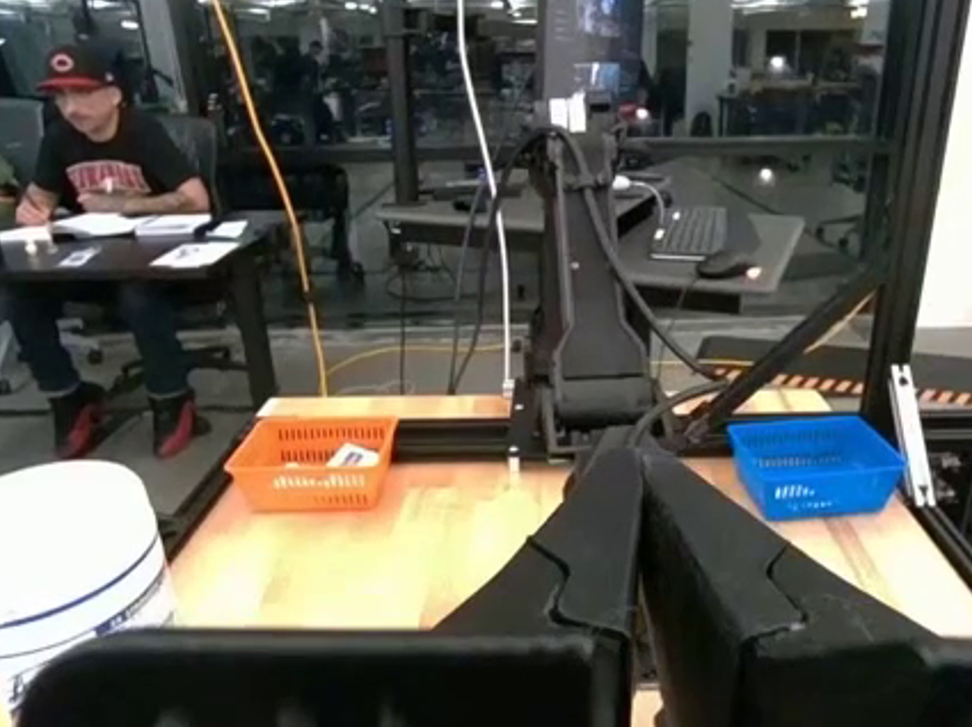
breadth of the orange basket at 277,469: 6.3 inches.
